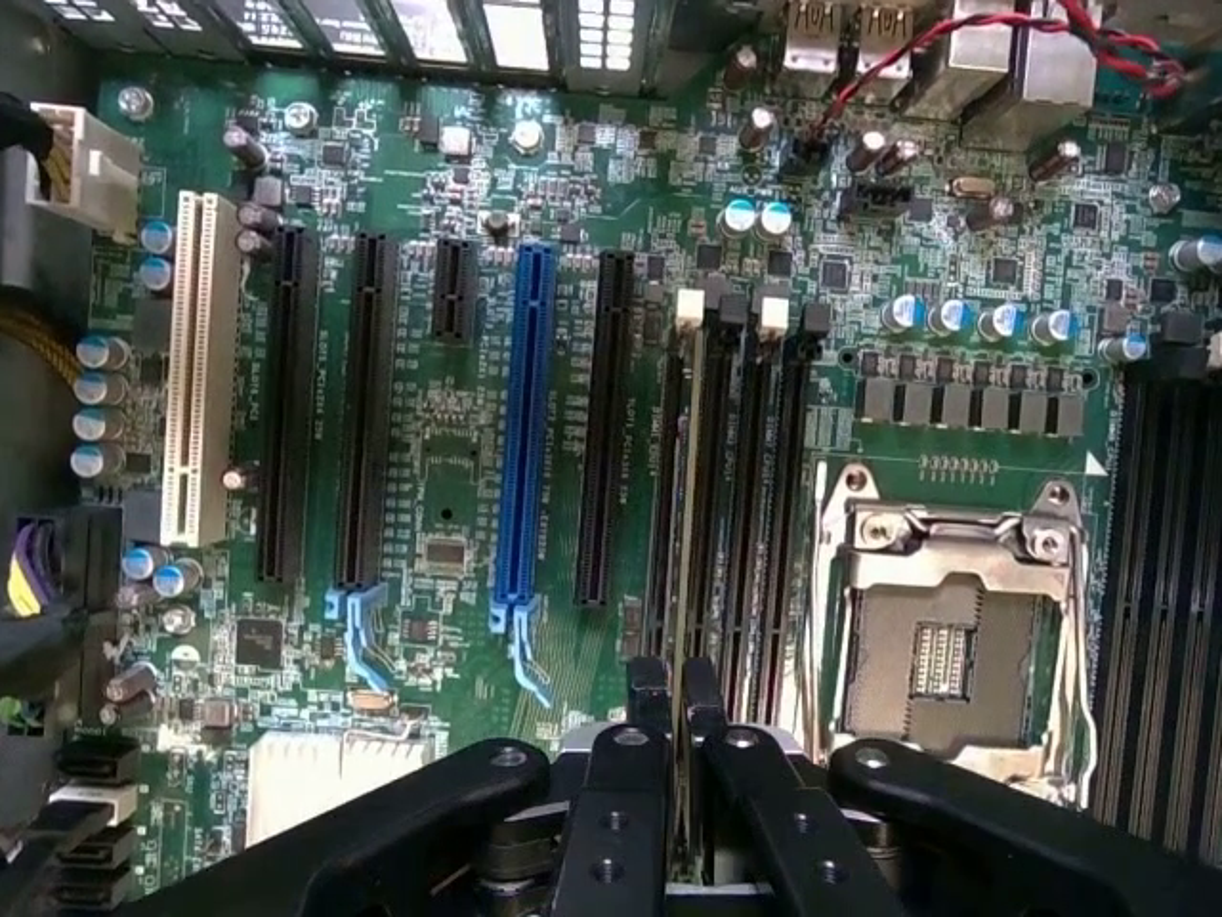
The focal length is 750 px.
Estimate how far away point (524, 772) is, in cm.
9.9
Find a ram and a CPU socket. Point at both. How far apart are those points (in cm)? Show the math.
Ram: pixel (692, 497), depth ≈ 19.2 cm
CPU socket: pixel (946, 640), depth ≈ 20.0 cm
Offset across the image ≈ 7.9 cm
Depth offset = 20.0 − 19.2 = 0.8 cm
Distance = √(offset across the image² + depth offset²) = √(7.9² + 0.8²) = 7.9 cm
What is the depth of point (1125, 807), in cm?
20.3
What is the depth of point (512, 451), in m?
0.188
